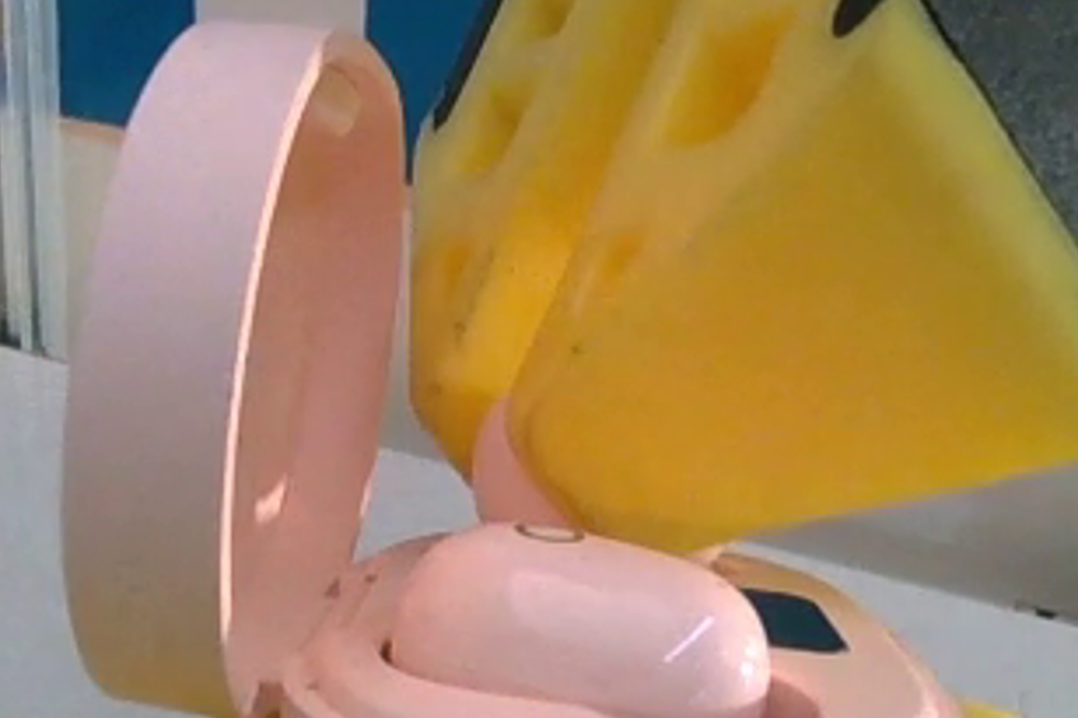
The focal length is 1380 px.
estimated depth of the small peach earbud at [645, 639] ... 7.1 centimetres.
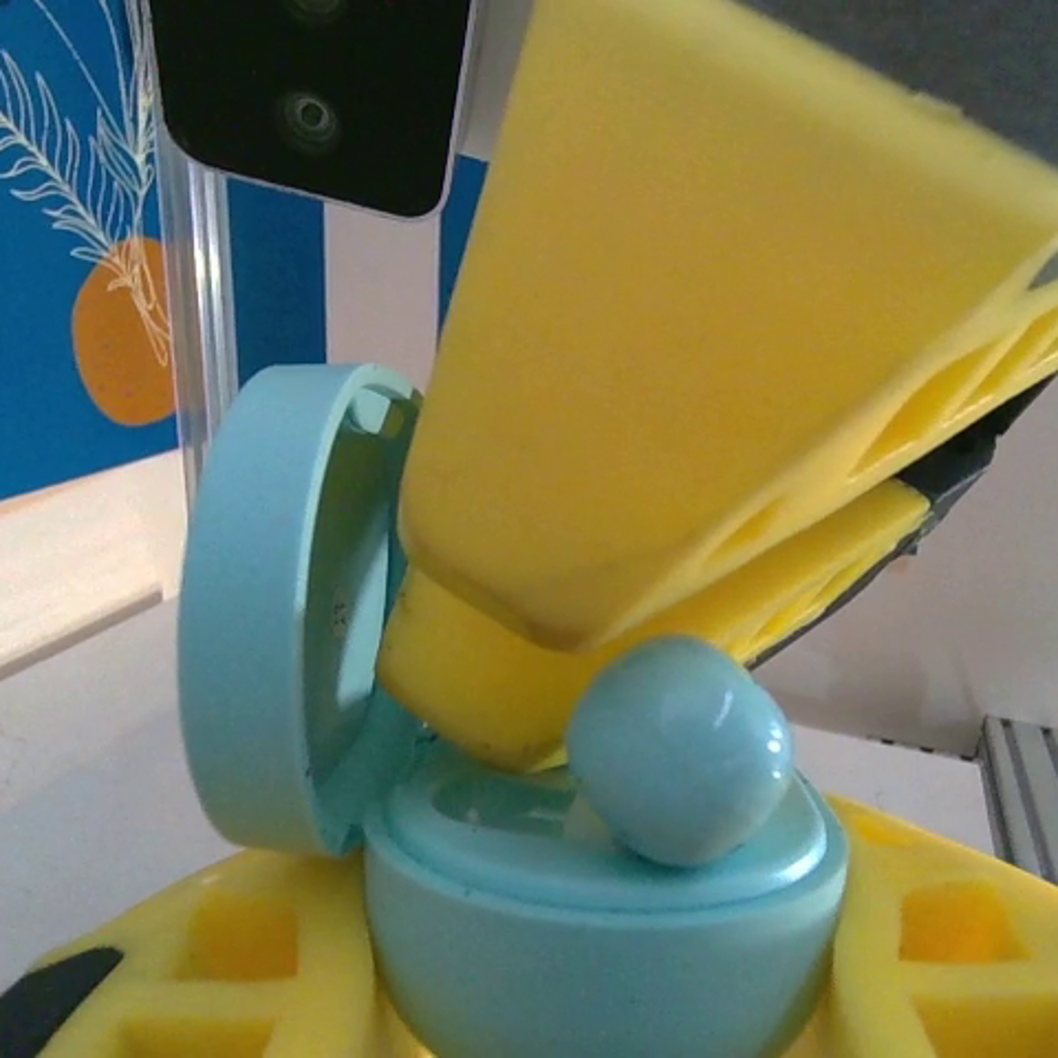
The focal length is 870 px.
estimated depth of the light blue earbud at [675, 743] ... 6.1 centimetres.
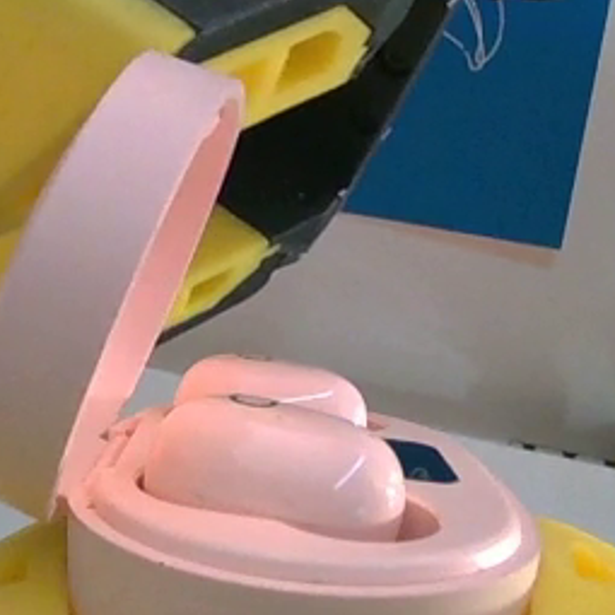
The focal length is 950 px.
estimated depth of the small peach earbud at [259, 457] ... 7.3 centimetres.
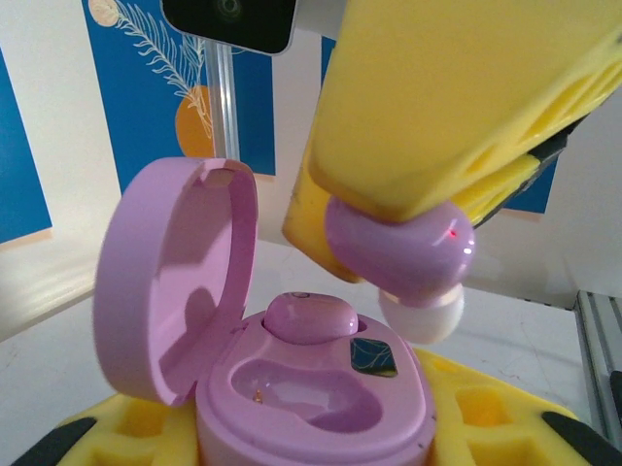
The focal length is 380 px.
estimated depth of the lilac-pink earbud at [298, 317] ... 8.2 centimetres.
